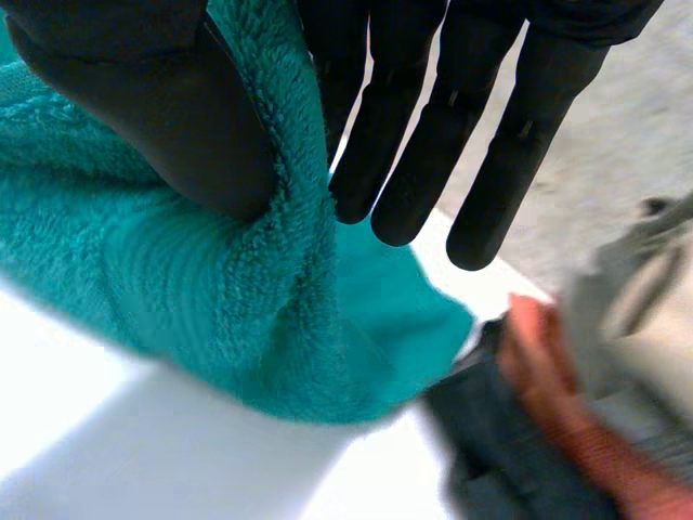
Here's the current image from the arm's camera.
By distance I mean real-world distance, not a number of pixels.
Straight-line distance, the spot at [514, 312] to the spot at [201, 397]? Reply in plain English. From the spot at [514, 312] to the spot at [201, 397] it is 20.2 cm.
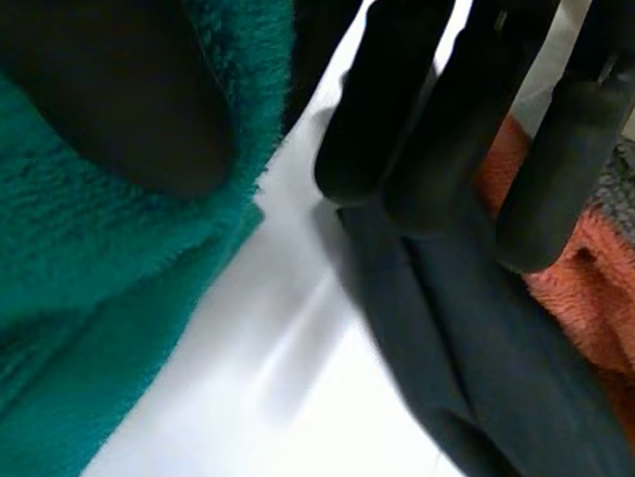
Straight-line distance, the spot at [263, 194] to the spot at [370, 354]? Reply in plain English. From the spot at [263, 194] to the spot at [370, 354] it is 6.9 cm.
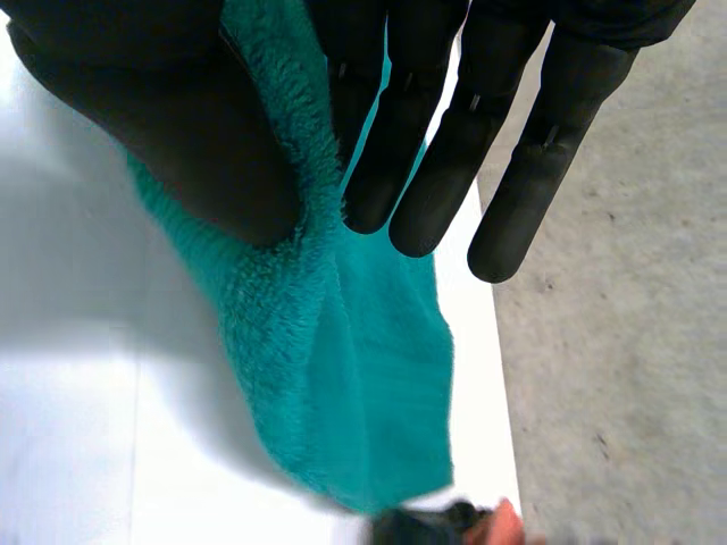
Straight-line distance, the spot at [143, 454] to the spot at [47, 164]? Reply in plain English. From the spot at [143, 454] to the spot at [47, 164] it is 10.1 cm.
